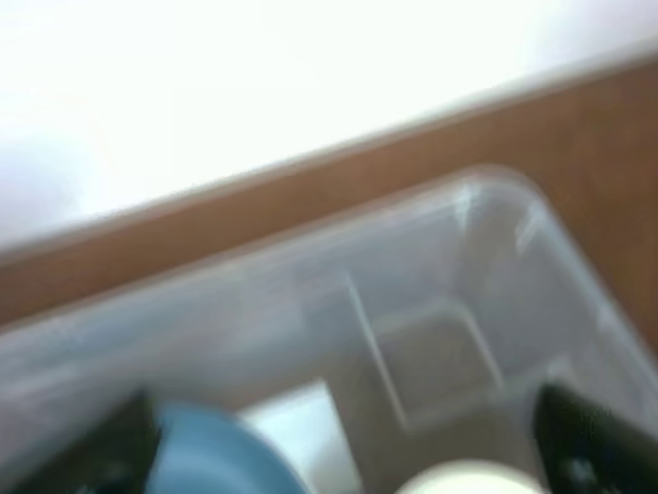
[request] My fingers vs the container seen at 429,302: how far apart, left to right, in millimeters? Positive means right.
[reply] +59
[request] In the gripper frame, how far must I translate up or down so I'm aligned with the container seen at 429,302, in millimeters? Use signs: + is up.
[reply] -111
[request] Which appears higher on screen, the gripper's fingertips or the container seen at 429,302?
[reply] the container seen at 429,302
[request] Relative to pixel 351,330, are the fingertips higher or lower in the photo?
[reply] lower
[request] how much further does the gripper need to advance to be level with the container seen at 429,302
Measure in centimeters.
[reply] 21.0
